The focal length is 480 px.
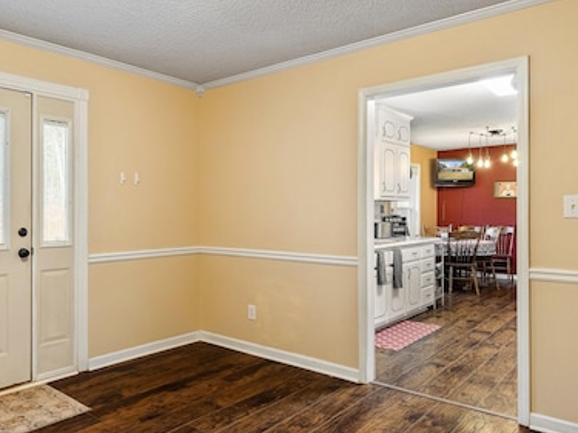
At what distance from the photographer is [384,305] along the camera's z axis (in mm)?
5131

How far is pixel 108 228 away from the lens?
371 cm

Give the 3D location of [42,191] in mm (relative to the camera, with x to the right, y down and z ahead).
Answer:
(-1768, -178, 3239)

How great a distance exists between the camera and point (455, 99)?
553 centimetres

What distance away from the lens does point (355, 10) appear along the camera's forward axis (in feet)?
9.89

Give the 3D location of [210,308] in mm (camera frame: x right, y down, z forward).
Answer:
(-761, 887, 4450)

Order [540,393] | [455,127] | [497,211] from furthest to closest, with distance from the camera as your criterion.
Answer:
1. [497,211]
2. [455,127]
3. [540,393]

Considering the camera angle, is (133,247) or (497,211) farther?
(497,211)

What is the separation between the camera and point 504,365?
4.01m

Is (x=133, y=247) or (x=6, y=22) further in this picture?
(x=133, y=247)

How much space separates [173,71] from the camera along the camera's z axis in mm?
4062

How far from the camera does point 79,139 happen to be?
3.49 m

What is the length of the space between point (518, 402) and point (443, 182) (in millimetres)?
6921

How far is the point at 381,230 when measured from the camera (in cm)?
592

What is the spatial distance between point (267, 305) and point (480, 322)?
2787mm

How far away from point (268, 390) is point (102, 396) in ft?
3.74

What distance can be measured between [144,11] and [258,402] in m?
2.54

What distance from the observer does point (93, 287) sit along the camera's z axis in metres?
3.57

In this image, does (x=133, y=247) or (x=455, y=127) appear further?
(x=455, y=127)

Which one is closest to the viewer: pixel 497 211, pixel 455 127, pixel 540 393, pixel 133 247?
pixel 540 393

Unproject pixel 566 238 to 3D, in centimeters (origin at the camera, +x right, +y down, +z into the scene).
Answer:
(149, 13, 283)

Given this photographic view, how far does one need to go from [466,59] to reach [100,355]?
3.32m

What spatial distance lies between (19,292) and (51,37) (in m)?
1.77
